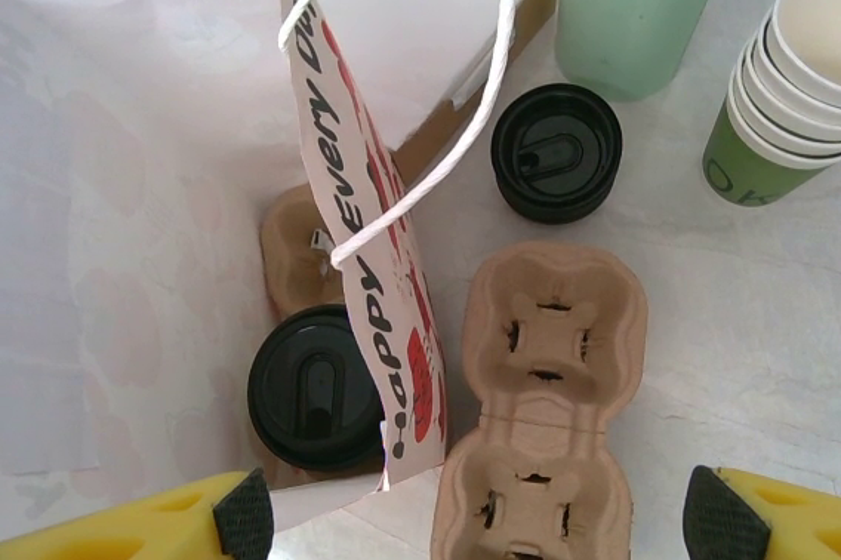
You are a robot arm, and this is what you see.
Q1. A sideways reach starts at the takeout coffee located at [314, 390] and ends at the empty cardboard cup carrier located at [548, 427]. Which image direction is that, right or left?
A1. Right

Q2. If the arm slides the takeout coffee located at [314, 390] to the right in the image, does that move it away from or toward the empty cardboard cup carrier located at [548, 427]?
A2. Toward

